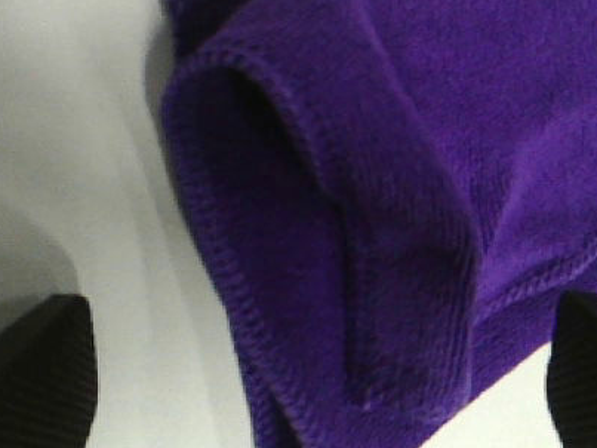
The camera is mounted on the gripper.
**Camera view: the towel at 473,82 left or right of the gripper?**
Confirmed: right.

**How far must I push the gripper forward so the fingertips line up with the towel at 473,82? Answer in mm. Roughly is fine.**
Something like 49 mm.

